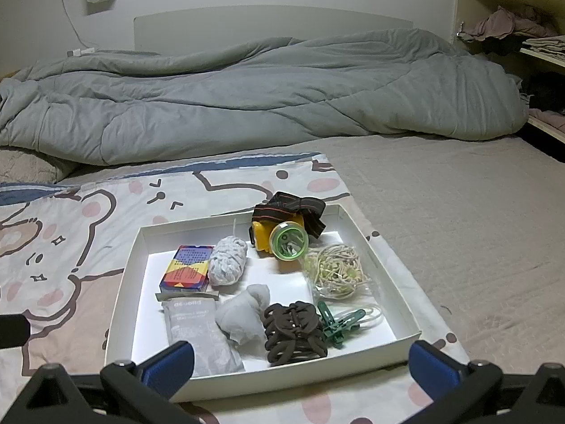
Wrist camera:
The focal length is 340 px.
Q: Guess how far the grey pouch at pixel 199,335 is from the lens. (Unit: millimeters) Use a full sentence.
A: The grey pouch at pixel 199,335 lies at roughly 340 millimeters from the camera.
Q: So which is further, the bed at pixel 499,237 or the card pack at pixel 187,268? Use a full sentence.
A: Between the bed at pixel 499,237 and the card pack at pixel 187,268, the object deeper in the scene is the bed.
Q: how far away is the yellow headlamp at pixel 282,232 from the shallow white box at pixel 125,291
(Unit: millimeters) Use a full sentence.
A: The real-world distance between the shallow white box at pixel 125,291 and the yellow headlamp at pixel 282,232 is approximately 212 millimeters.
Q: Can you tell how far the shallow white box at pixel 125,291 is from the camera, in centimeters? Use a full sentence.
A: The shallow white box at pixel 125,291 has a depth from the camera of 36.7 centimeters.
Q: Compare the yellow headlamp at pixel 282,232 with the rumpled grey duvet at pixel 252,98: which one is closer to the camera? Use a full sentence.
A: Out of the yellow headlamp at pixel 282,232 and the rumpled grey duvet at pixel 252,98, closest to the camera is the yellow headlamp.
